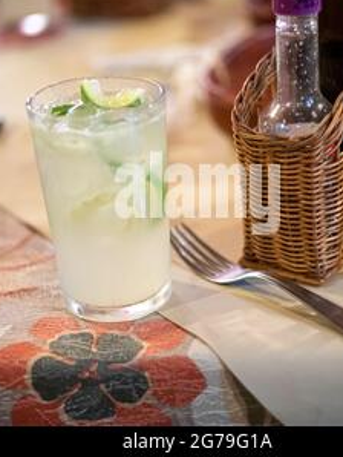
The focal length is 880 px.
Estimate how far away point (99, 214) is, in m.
0.78
